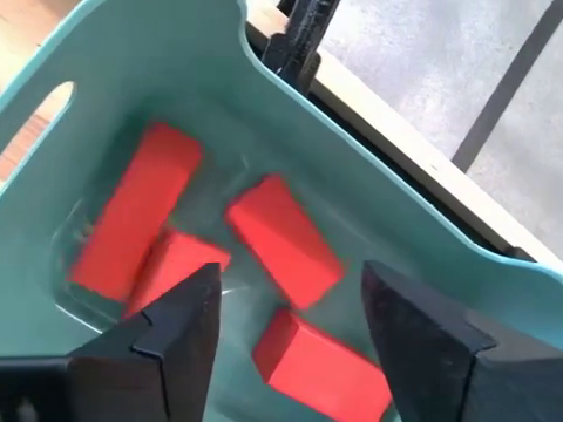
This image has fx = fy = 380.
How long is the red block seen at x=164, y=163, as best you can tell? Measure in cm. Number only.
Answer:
7.6
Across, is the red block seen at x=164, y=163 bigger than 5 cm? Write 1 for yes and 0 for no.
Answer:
0
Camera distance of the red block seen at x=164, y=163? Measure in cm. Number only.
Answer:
16.5
